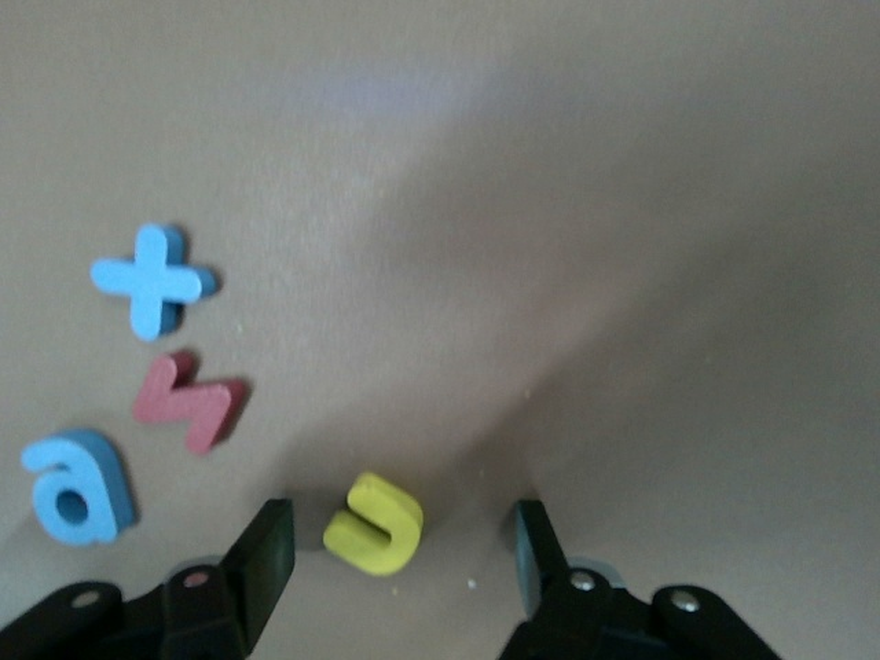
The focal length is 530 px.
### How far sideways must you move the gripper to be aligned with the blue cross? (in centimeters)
Roughly 6.4 cm left for the blue cross.

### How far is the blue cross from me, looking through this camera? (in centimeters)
Depth: 13.9 cm.

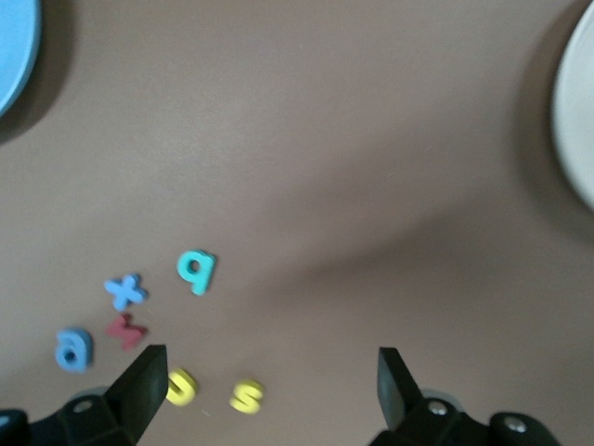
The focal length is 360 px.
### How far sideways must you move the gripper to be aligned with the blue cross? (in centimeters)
Roughly 12.1 cm left for the blue cross.

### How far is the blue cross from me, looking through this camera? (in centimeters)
Depth: 27.5 cm.

